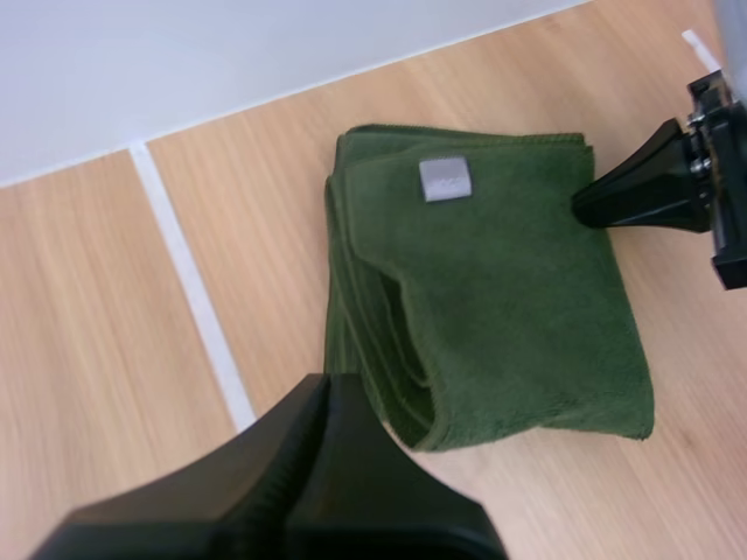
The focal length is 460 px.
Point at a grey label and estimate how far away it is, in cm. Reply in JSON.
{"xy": [445, 175], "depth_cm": 28.9}
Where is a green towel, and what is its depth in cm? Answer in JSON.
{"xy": [481, 317], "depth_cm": 26.8}
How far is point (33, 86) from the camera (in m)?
0.235
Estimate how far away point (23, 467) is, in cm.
24.4
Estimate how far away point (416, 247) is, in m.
0.279
